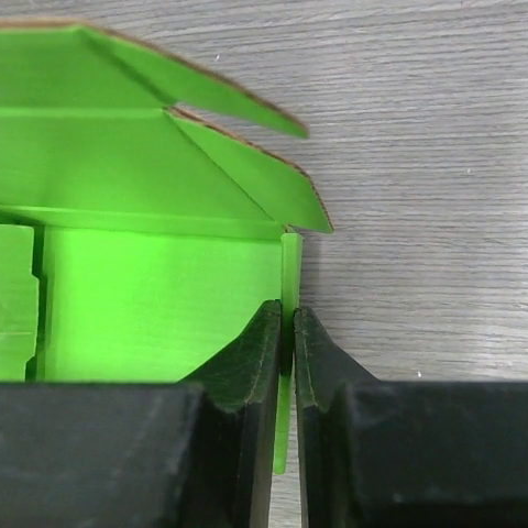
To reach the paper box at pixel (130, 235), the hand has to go left.
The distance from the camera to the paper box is 18.1 centimeters.
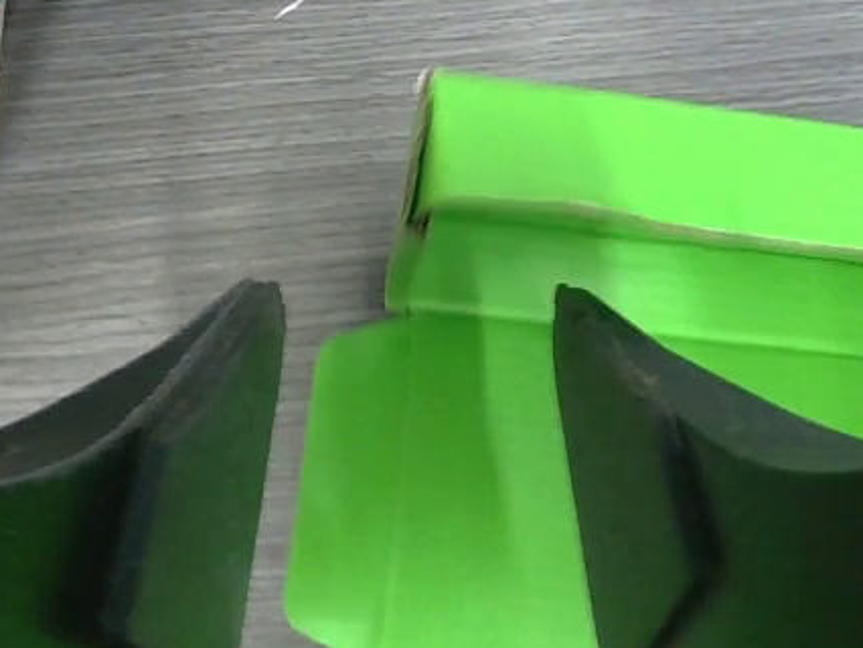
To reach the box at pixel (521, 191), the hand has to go right.
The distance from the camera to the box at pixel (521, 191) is 11.0 centimeters.
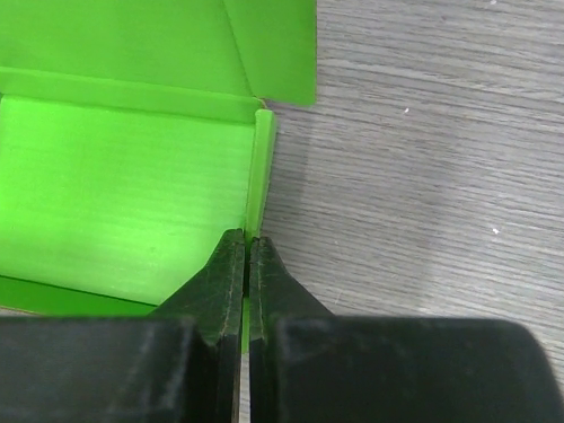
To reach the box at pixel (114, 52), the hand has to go left.
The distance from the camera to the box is 12.6 centimeters.
